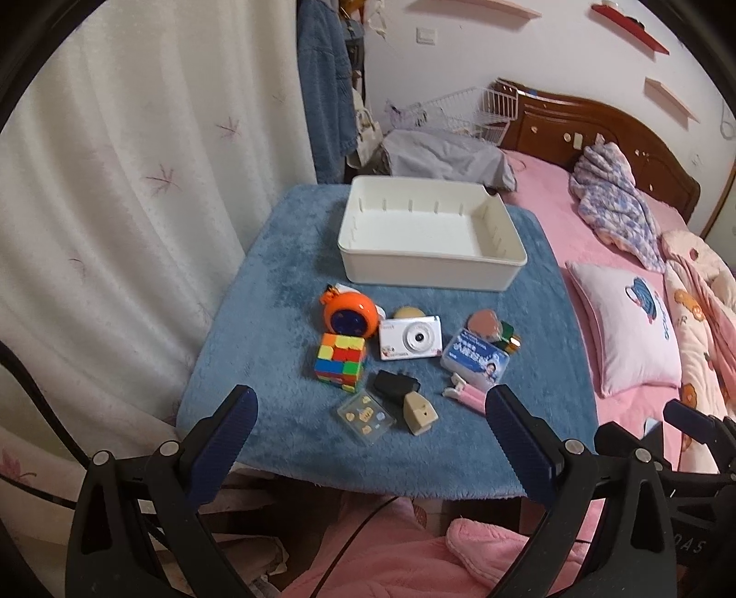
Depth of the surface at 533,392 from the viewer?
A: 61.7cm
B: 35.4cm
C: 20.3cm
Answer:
B: 35.4cm
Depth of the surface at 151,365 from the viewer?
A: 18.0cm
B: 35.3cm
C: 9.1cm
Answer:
B: 35.3cm
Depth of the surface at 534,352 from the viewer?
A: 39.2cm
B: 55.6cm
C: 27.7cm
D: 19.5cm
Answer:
A: 39.2cm
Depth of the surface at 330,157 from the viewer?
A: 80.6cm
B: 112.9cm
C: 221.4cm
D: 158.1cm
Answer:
A: 80.6cm
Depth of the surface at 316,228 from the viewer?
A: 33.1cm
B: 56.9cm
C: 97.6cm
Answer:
B: 56.9cm
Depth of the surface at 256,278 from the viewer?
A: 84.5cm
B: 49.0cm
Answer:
B: 49.0cm
